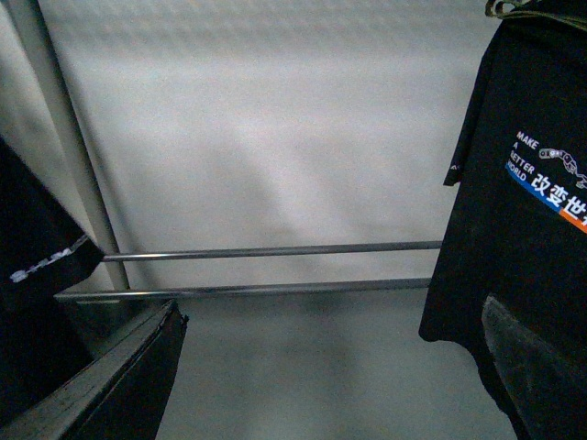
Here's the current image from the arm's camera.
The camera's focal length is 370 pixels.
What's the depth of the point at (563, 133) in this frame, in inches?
21.7 inches
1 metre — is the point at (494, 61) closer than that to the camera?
Yes
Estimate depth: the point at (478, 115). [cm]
69.1 centimetres
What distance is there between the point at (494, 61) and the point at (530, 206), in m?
0.260 metres
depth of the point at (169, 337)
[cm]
8.9 centimetres
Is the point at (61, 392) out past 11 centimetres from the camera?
No
